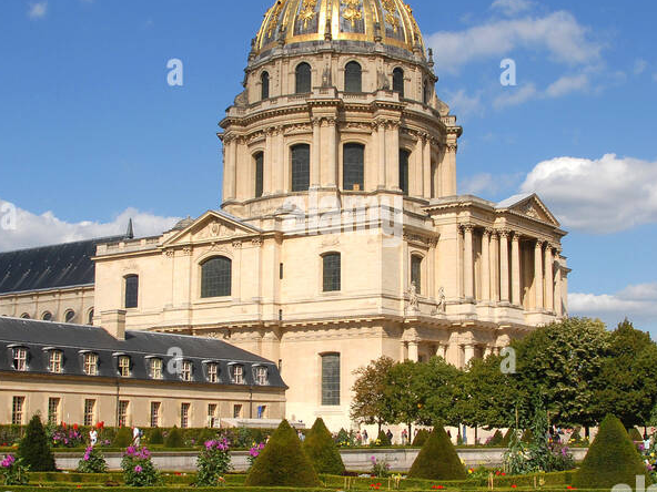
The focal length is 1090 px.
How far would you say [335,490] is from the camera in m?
23.4

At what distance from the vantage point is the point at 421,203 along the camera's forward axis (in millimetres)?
72313

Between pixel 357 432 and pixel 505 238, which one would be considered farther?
pixel 505 238

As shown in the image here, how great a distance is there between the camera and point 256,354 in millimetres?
66438

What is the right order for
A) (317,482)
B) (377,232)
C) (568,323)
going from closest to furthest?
(317,482) < (568,323) < (377,232)

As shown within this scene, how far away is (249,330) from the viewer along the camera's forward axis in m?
67.5

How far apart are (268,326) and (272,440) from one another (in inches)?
1626

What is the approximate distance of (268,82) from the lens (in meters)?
76.2

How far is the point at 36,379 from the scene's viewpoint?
161 ft

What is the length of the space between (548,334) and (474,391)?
4.50m

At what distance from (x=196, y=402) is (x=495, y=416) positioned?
17.1 m

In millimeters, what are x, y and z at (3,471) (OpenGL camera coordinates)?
(-7983, -5560, -26794)

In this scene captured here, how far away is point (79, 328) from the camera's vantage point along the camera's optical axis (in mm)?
55442

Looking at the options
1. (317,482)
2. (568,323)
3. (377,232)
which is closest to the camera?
(317,482)

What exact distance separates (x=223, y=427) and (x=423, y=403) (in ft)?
31.2

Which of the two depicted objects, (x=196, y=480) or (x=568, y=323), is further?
(x=568, y=323)

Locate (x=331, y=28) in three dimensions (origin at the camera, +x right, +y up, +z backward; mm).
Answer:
(209, 14851, -74527)

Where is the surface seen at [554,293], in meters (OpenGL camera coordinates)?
(15.83, -3.31, -75.99)

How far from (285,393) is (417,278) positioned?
11.1m

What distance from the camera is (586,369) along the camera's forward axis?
164 ft

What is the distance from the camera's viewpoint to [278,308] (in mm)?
66980

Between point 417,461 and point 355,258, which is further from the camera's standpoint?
point 355,258

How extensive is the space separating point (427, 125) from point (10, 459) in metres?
53.2
